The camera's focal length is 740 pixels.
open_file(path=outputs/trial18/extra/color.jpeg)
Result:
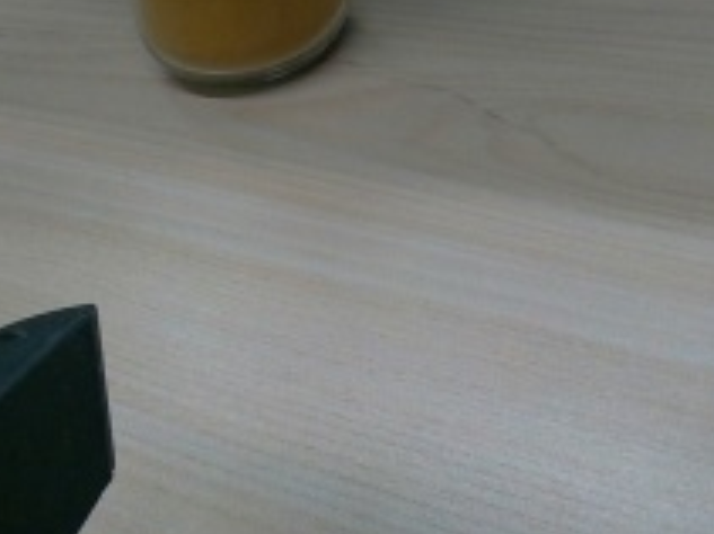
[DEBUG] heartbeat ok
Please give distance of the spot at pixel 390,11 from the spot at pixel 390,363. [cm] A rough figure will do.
19 centimeters
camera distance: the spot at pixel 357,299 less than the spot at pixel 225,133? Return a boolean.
true
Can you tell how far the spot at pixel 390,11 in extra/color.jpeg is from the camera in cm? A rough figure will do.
33 centimeters
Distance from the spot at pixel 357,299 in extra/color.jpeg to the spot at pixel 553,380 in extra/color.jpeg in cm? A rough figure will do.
6 centimeters
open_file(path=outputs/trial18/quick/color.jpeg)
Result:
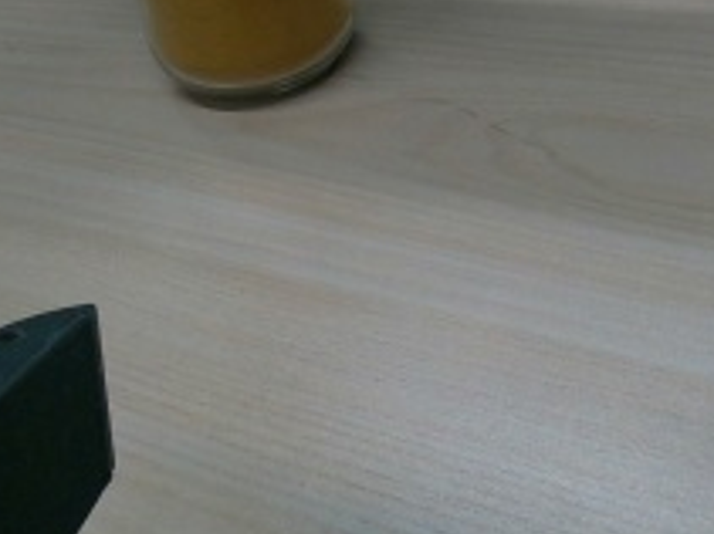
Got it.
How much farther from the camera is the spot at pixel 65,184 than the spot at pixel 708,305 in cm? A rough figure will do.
9 centimeters
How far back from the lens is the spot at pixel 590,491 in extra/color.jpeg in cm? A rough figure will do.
17 centimeters
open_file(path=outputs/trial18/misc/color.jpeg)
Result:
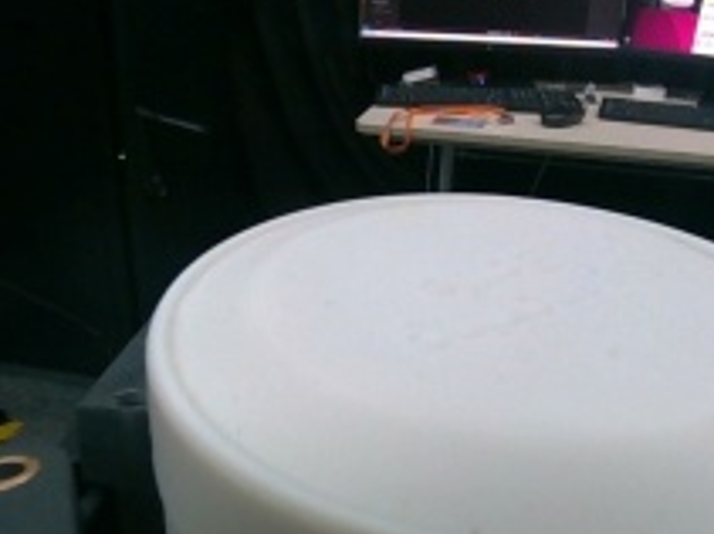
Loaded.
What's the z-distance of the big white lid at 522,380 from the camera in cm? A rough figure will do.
7 centimeters
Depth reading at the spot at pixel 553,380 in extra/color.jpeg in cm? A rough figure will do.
19 centimeters
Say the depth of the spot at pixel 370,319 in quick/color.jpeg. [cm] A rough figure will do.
22 centimeters
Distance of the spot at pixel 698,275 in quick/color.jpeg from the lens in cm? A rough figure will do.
21 centimeters
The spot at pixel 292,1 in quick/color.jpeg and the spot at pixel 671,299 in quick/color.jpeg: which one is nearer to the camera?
the spot at pixel 671,299 in quick/color.jpeg
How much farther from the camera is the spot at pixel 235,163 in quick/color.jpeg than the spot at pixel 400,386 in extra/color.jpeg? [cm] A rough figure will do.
9 centimeters
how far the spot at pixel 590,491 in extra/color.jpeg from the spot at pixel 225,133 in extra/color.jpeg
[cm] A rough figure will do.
19 centimeters
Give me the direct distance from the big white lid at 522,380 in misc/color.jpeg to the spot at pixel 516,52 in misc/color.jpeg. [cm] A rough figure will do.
171 centimeters
